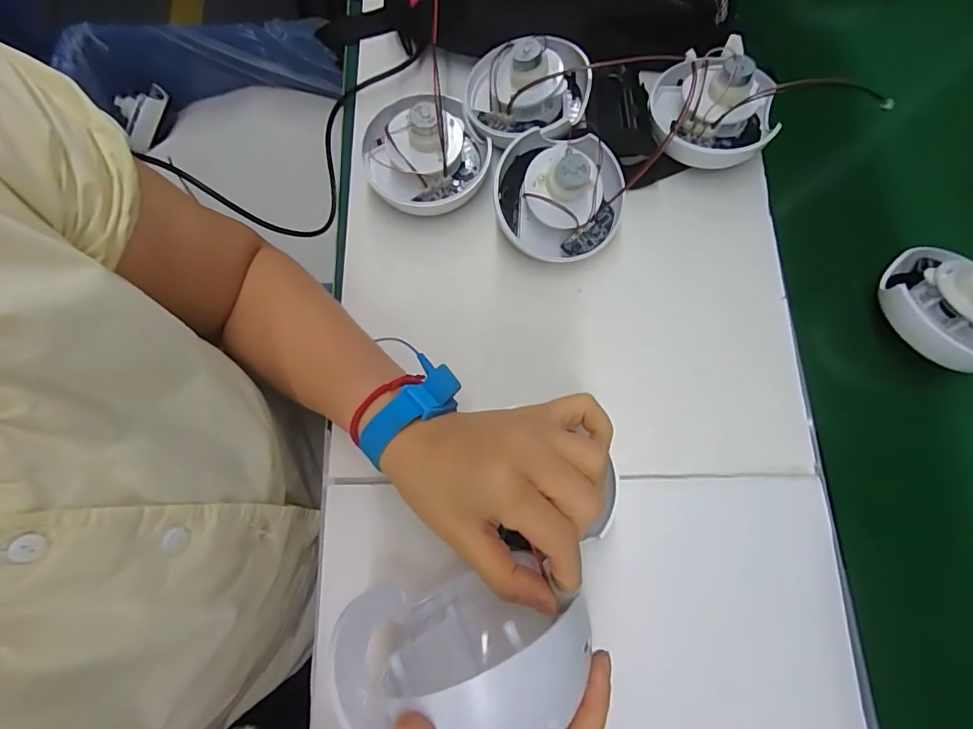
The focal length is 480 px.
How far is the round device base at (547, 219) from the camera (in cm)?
39.3
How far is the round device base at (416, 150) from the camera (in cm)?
40.1
